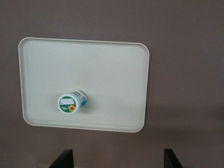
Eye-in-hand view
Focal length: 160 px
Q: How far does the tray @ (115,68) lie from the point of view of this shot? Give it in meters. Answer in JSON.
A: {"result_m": 0.460}
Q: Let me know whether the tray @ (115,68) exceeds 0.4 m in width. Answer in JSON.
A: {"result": false}
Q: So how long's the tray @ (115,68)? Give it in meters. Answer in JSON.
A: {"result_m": 0.388}
